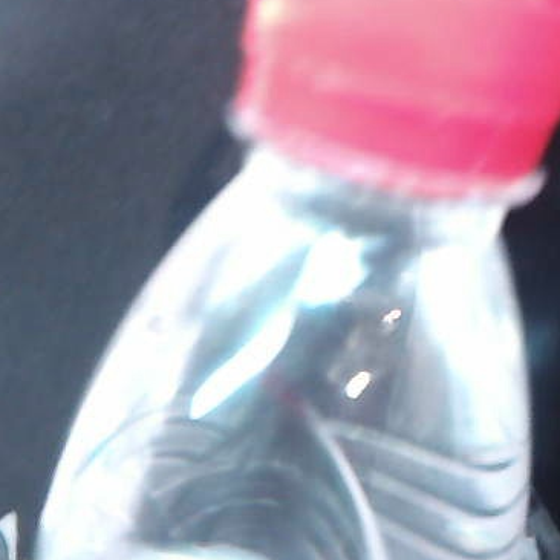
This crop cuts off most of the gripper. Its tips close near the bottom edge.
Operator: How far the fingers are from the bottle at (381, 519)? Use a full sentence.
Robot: Distance from the claw tips to the bottle at (381, 519) is estimated at 0.7 in.
